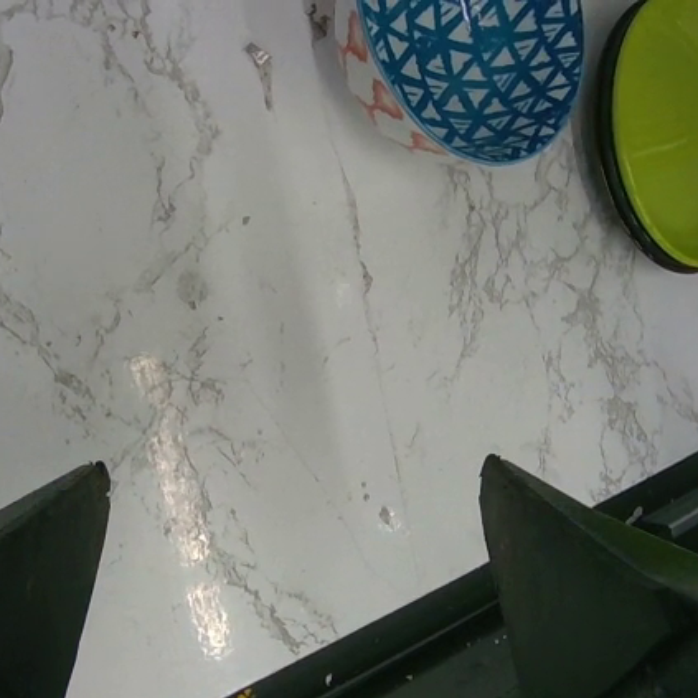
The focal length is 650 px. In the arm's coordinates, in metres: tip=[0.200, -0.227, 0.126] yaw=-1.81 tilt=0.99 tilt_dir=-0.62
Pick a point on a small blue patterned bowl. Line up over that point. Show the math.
Small blue patterned bowl: pixel (461, 78)
Going straight down, the gripper lands at: (149, 450)
Error right in the picture ~ 0.140 m
Error up in the picture ~ 0.169 m
Picture right, in the arm's axes = (cos(yaw), sin(yaw)) = (cos(-1.81), sin(-1.81)) = (-0.237, -0.972)
Picture up, in the arm's axes = (-sin(yaw), cos(yaw)) = (0.972, -0.237)
Move = error right * picture right + error up * picture up = 0.140 * (-0.237, -0.972) + 0.169 * (0.972, -0.237) = (0.131, -0.176) m
Target = tip + move = (0.200, -0.227) + (0.131, -0.176) = (0.331, -0.403) m
Distance to move = sqrt(0.131**2 + (-0.176)**2) = 0.219 m
Already lined up (within 0.02 m)? 0.219 >= 0.02, so no
